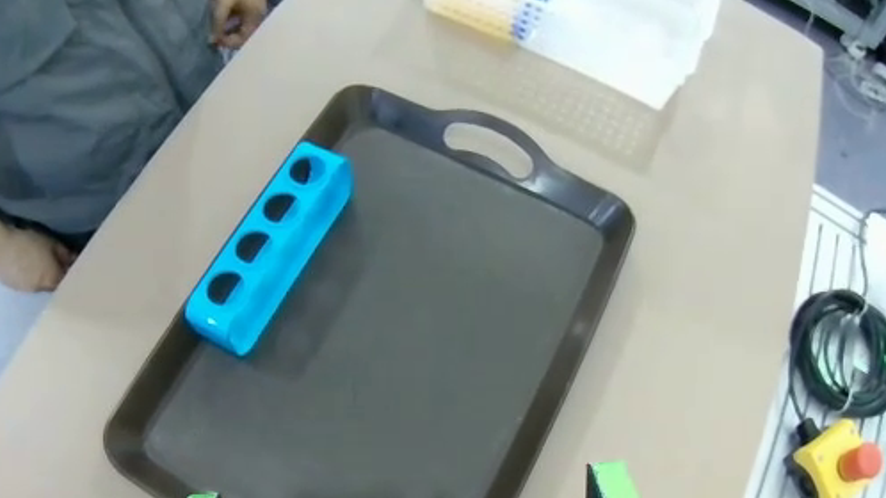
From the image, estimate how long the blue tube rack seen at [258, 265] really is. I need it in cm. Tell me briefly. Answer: Estimated 17.4 cm.
